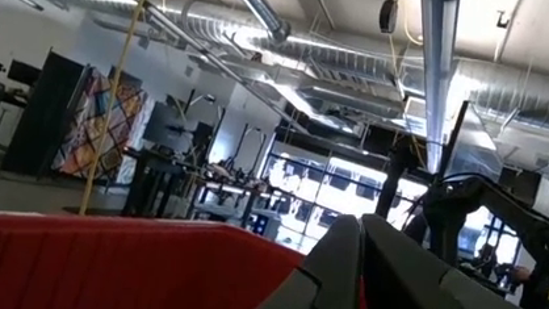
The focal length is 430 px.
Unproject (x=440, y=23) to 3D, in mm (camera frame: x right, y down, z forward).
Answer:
(947, -749, 2334)

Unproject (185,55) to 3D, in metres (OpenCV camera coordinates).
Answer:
(-1.138, -1.283, 5.665)

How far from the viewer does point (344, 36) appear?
13.920 feet

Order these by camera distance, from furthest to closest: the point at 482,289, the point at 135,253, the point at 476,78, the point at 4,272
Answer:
the point at 476,78
the point at 135,253
the point at 4,272
the point at 482,289

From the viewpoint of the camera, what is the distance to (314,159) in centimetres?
513.7

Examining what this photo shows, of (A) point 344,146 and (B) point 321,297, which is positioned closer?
(B) point 321,297

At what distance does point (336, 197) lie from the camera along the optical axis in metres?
4.966

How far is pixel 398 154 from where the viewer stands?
4.369ft

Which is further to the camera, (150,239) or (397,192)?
(397,192)

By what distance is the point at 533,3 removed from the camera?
9.181 ft

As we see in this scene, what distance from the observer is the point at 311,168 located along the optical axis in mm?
5106

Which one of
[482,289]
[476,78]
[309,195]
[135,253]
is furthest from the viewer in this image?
[309,195]

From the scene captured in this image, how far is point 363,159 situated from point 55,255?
4.849 meters

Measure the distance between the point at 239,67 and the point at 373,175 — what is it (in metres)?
2.187

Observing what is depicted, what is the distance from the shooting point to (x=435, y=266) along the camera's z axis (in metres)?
0.072

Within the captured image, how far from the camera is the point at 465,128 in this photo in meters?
1.116

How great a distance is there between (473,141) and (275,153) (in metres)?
4.061

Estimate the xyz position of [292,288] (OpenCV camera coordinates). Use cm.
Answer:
(0.3, 2.1, 6.7)

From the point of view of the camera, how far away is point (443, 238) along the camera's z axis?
736 millimetres

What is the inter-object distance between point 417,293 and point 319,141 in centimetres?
517.8

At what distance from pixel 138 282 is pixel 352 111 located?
502.3 cm

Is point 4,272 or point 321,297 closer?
point 321,297

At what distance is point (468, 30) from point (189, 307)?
3534 mm
